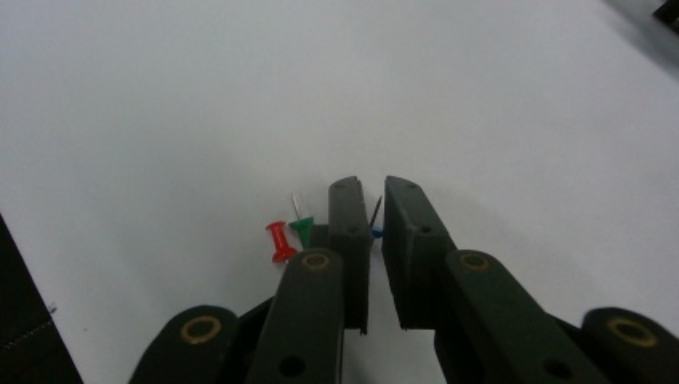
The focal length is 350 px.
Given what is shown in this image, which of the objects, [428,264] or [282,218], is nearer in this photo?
[428,264]

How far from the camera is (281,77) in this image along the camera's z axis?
0.449 feet

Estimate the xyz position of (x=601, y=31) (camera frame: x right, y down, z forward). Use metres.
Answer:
(0.098, -0.060, 0.129)

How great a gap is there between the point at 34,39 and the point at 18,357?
0.424 ft

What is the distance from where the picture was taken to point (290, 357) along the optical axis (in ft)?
0.16

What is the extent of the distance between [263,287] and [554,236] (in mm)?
101

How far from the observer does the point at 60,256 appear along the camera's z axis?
0.425 ft

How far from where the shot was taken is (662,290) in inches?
4.36

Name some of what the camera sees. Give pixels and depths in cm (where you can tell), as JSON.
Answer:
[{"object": "red pushpin", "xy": [277, 240], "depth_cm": 11.9}, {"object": "blue pushpin", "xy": [377, 231]}]

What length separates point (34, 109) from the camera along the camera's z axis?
143mm

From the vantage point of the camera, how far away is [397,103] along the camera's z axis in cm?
13.1

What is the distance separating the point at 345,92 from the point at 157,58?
8.0cm

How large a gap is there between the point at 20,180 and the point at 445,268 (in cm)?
16.4

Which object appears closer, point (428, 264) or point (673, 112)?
point (428, 264)

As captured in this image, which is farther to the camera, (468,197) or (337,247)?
(468,197)

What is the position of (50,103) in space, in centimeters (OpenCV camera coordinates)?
(-11.9, -3.7, 14.3)

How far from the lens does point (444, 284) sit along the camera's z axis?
0.07 meters

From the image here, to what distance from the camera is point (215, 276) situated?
12.3cm
